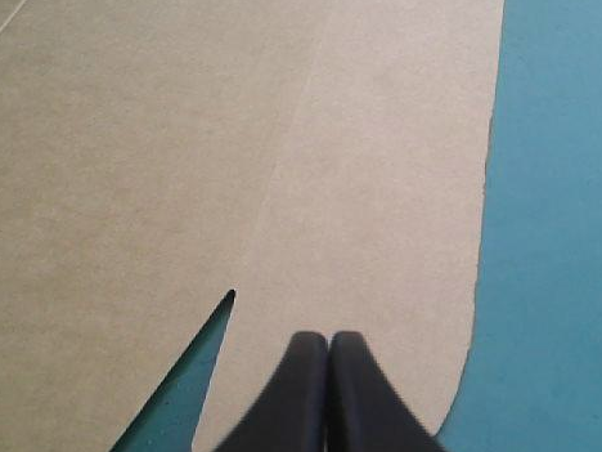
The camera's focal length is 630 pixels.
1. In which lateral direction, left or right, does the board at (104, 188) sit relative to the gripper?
Left.
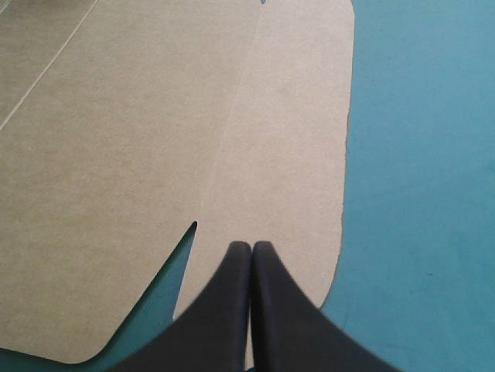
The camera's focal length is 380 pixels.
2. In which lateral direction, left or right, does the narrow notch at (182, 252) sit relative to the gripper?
Left.
